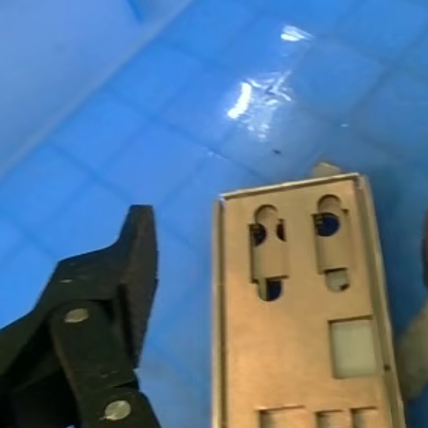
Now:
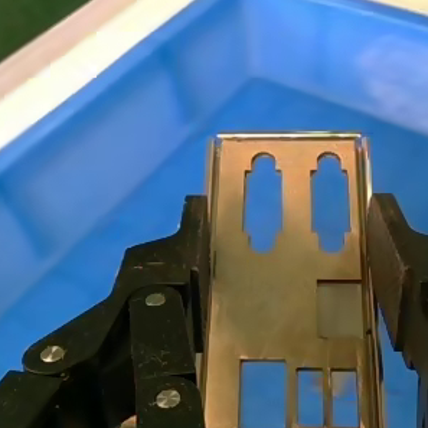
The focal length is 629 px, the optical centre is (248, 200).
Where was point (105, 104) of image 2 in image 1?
out of view
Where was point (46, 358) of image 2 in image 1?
on the gripper
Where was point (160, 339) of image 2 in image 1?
on the gripper
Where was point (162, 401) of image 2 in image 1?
on the gripper
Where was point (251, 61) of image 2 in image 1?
out of view
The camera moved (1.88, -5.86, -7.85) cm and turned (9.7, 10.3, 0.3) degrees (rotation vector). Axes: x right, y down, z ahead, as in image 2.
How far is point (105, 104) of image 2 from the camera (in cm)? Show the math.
In image 1: out of view, so can't triangulate
Depth by eye ~ 32.0 cm
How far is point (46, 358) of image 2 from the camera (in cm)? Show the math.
In image 1: it moves with the camera, so can't triangulate
Depth by eye ~ 10.6 cm
